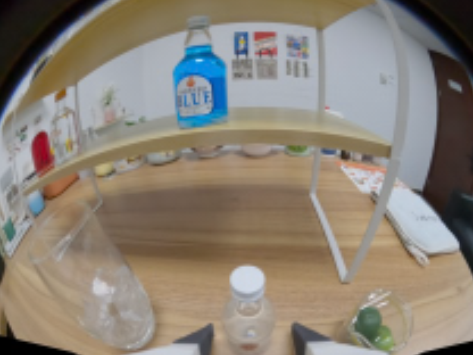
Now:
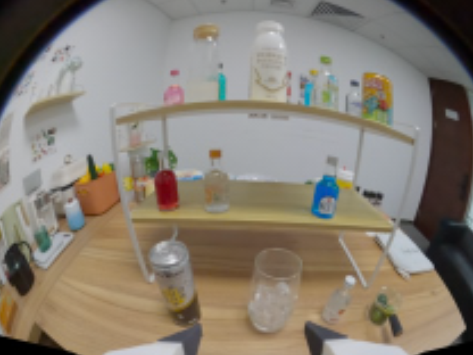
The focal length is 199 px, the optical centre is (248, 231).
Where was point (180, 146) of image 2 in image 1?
hidden
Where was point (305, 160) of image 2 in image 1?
hidden
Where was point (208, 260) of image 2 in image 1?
[111, 232]
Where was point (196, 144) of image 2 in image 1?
hidden
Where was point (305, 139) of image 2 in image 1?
[298, 98]
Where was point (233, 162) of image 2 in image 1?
hidden
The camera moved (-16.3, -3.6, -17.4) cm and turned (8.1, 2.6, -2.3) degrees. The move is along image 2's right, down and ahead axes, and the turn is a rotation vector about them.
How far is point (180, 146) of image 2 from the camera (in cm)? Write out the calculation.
Same point in image 1: hidden, so can't triangulate
Estimated depth ≈ 192.4 cm
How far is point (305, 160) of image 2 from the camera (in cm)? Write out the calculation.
Same point in image 1: hidden, so can't triangulate
Estimated depth ≈ 197.6 cm
